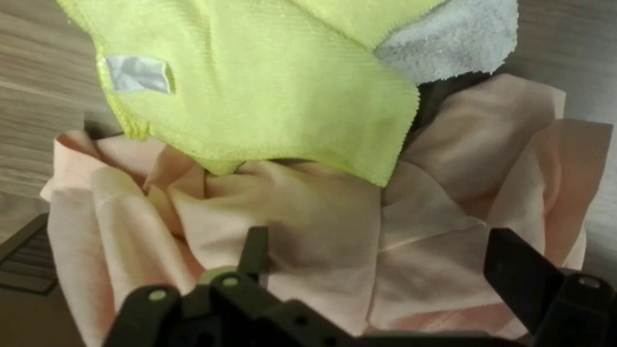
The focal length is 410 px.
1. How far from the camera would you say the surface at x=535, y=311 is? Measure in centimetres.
12.8 centimetres.
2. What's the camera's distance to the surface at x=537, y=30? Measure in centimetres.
23.5 centimetres.
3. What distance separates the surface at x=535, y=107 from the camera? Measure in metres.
0.210 metres.
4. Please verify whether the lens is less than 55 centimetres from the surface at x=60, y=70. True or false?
True.
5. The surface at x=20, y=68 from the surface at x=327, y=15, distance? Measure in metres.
0.205 metres.
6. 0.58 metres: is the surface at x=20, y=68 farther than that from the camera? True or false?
False.
